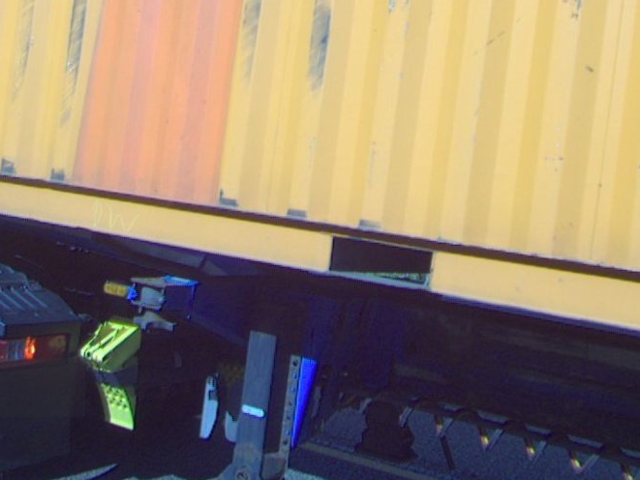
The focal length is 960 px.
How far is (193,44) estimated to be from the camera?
348cm

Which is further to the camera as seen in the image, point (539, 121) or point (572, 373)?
point (572, 373)

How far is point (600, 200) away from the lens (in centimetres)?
274

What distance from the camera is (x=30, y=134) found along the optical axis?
3810 millimetres

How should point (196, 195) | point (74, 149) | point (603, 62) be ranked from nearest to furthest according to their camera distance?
point (603, 62) < point (196, 195) < point (74, 149)

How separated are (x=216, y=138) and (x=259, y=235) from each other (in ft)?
1.29

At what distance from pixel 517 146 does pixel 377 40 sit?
588mm

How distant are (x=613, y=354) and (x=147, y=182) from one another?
6.12ft

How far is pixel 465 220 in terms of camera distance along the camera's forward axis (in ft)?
9.55

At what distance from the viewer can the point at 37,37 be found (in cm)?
382

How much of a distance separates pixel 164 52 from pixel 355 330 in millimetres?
1283

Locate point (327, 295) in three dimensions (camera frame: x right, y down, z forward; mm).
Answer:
(33, 238, 4269)

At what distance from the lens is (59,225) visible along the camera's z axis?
12.5 ft

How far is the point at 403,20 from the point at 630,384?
1.61 meters

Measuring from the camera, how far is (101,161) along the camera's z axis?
12.0ft

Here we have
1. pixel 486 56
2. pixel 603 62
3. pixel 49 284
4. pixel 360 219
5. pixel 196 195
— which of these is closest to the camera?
pixel 603 62

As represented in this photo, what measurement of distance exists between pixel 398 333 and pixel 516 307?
1311 mm

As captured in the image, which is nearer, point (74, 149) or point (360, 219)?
point (360, 219)

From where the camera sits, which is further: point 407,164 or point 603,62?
point 407,164

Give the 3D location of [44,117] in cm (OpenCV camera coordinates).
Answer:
(-111, -48, 382)

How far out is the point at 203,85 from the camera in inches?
134

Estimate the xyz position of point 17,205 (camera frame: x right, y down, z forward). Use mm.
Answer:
(-1252, -140, 3929)

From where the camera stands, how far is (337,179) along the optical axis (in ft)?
10.3
